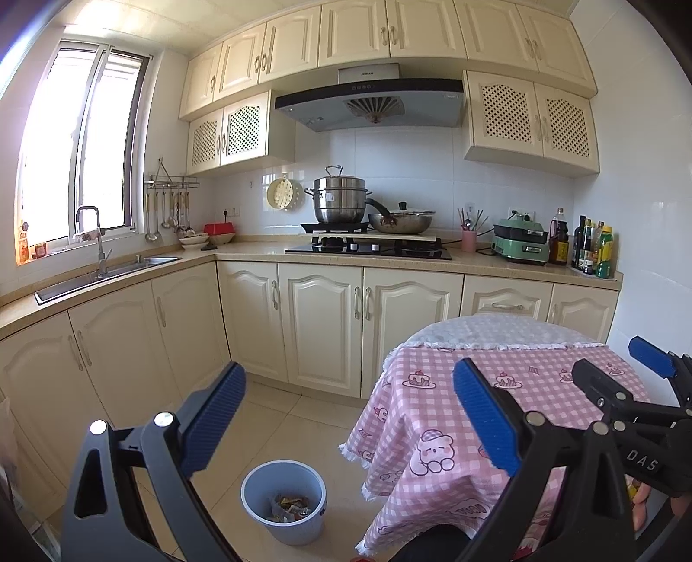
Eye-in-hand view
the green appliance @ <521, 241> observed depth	3.2 ft
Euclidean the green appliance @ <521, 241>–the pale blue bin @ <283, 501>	4.6 ft
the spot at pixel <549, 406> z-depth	1.0 ft
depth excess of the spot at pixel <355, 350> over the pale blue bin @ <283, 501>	1.8 ft
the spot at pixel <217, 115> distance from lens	4.6 ft
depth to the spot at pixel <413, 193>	4.9 ft
